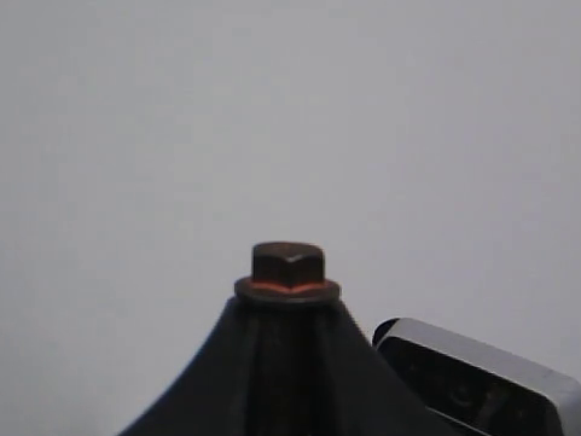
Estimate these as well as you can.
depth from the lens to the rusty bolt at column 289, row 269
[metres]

0.110

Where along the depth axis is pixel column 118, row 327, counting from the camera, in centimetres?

73.5

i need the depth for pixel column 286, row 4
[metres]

0.611

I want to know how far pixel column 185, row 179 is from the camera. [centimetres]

67.7

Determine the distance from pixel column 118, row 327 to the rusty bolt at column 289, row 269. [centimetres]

67.1

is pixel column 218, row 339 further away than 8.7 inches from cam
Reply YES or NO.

NO.

